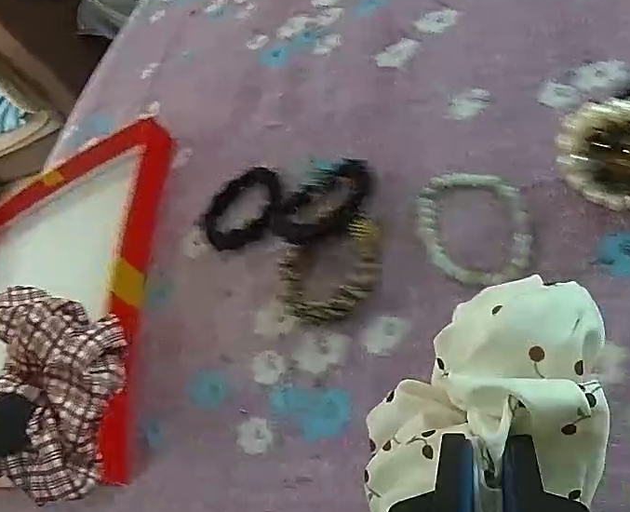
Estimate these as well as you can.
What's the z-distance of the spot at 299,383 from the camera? around 27.1 centimeters
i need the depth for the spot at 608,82 around 25.2 centimeters
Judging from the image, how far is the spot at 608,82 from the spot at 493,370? around 19.9 centimeters
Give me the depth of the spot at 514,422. around 11.6 centimeters
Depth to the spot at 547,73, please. around 27.5 centimeters
